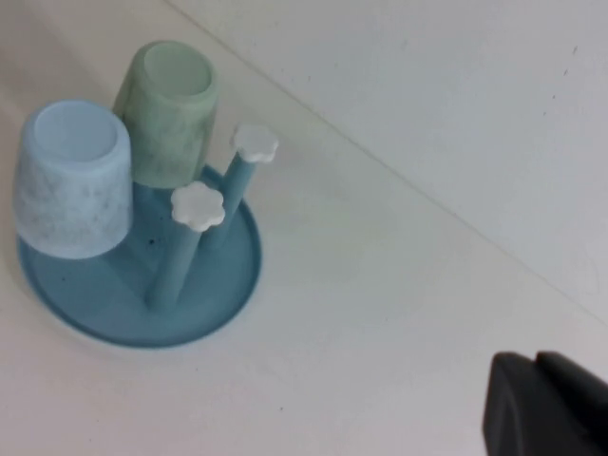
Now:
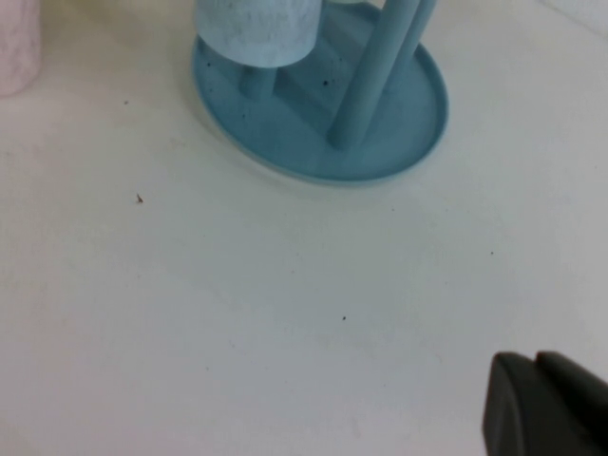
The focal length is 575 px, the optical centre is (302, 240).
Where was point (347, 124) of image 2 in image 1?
[158, 295]
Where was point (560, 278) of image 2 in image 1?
[338, 430]
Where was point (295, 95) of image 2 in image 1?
[120, 255]
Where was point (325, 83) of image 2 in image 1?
[151, 241]
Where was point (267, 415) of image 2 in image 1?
out of view
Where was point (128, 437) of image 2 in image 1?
out of view
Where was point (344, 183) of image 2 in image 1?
[153, 347]
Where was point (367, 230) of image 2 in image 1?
[169, 392]
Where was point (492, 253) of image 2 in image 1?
[282, 408]
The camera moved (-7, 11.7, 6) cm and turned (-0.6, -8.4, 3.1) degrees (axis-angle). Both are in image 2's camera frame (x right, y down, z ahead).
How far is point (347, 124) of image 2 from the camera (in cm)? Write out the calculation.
In image 1: (158, 295)
Lens distortion: small
Corrected for the turn = (158, 295) rotated by (0.6, 8.4, -3.1) degrees = (248, 293)
Disparity in y = 293 - 124 = 169 px
Pixels from centre = 293 - 240 = 53 px
Depth = (focal length × move down - pixels from centre × move ahead) / disparity = (575 × 11.7 - 53 × 6) / 169 = (6727.5 - 318) / 169 = 6409.5 / 169 = 37.9 cm
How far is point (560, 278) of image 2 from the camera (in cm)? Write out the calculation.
In image 1: (338, 430)
Lens distortion: small
Corrected for the turn = (338, 430) rotated by (0.6, 8.4, -3.1) degrees = (434, 423)
Disparity in y = 423 - 278 = 145 px
Pixels from centre = 423 - 240 = 183 px
Depth = (focal length × move down - pixels from centre × move ahead) / disparity = (575 × 11.7 - 183 × 6) / 145 = (6727.5 - 1098) / 145 = 5629.5 / 145 = 38.8 cm
